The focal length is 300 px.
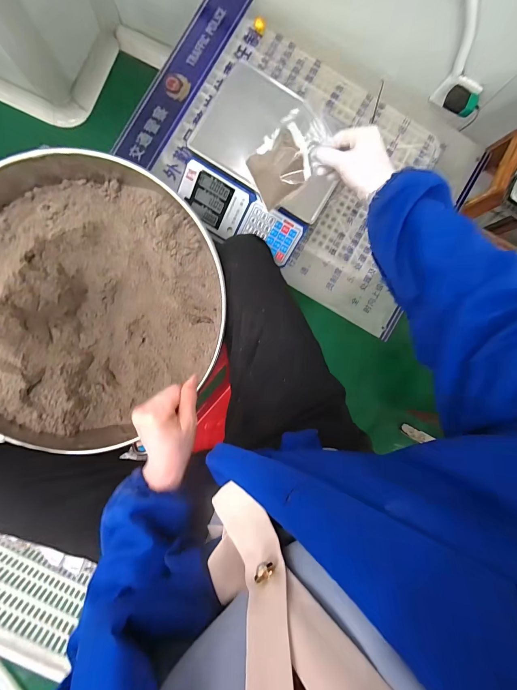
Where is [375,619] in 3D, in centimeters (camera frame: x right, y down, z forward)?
(6.7, 15.8, 17.4)

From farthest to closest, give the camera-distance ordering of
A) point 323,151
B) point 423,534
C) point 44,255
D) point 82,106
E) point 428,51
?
1. point 82,106
2. point 428,51
3. point 44,255
4. point 323,151
5. point 423,534

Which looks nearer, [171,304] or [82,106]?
[171,304]

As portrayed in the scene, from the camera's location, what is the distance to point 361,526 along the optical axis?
214 millimetres

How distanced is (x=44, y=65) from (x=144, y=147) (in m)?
0.510

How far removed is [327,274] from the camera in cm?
75.1

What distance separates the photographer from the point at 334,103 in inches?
29.96

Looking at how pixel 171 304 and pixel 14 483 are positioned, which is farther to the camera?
pixel 171 304

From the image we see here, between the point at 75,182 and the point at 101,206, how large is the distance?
3.30 inches

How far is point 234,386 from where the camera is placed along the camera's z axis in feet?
1.743

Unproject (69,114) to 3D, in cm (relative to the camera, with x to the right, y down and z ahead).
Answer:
(-65.1, -79.2, 103.7)

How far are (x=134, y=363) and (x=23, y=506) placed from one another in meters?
0.320

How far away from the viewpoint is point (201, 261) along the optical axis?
1.985ft

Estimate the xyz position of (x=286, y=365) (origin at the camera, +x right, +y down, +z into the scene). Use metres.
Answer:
(0.046, 0.033, 0.498)

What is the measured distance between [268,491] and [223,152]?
2.127 ft

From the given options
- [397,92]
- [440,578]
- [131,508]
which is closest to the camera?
[440,578]

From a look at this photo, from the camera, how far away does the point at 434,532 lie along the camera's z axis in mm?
193

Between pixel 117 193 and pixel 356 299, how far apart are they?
22.91 inches

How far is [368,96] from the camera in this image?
2.509 ft

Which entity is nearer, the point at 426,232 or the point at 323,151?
the point at 426,232

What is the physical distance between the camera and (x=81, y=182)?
0.596 m

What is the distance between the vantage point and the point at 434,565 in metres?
0.178

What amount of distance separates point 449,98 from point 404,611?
105.9 centimetres
